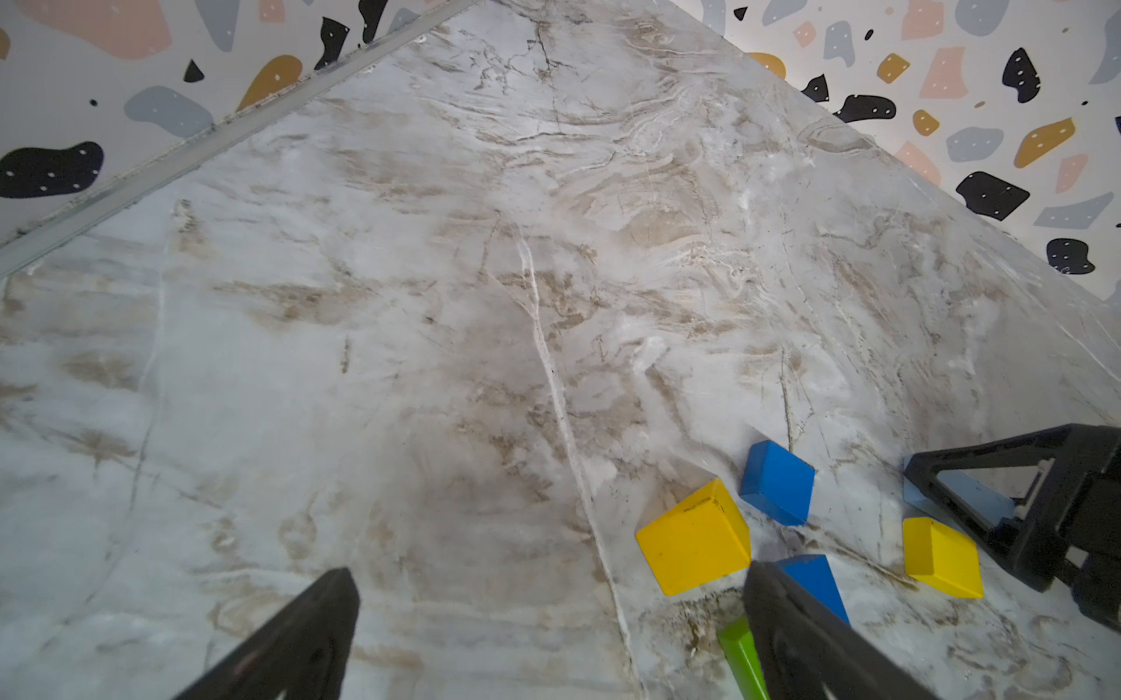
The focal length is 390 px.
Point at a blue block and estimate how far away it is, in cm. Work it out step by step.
Position in the image: (776, 487)
Edge pixels: (762, 511), (796, 457)
Apparent size = √((796 - 762)² + (511 - 457)²) = 64 px
True size ≈ 3.3 cm
Depth = focal length · true size / apparent size = 390 · 3.3 / 64 = 20.1 cm
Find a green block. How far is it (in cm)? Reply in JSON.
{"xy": [737, 643], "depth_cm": 17.1}
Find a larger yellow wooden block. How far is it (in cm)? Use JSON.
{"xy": [695, 545], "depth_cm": 17.7}
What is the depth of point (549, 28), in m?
0.330
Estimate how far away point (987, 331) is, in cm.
31.9
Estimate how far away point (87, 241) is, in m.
0.183
